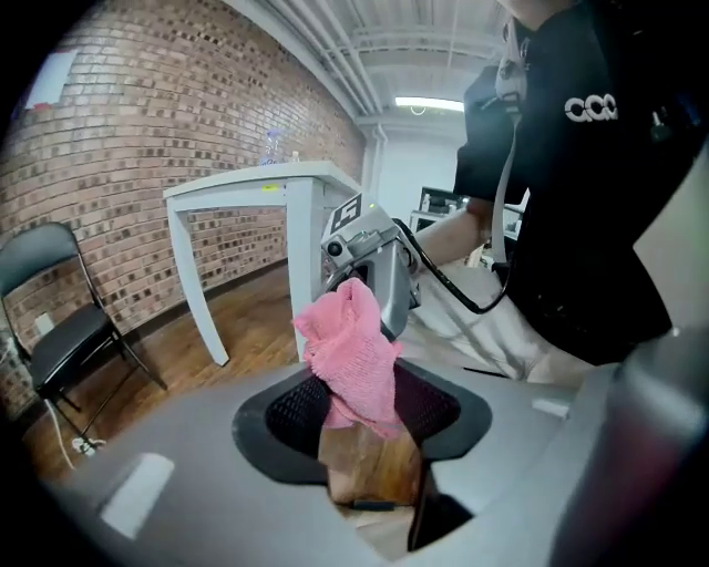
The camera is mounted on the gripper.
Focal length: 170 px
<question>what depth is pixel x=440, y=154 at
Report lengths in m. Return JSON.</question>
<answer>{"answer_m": 2.834}</answer>
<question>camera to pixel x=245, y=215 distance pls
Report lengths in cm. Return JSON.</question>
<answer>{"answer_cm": 122.5}</answer>
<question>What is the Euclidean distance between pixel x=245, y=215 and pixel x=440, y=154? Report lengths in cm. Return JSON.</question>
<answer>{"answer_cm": 375.8}</answer>
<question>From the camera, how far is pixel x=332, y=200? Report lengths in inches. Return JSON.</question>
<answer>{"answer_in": 14.5}</answer>
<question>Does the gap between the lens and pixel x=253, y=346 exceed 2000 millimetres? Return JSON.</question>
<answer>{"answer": false}</answer>
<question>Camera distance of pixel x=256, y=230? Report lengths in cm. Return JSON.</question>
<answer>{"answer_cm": 138.5}</answer>
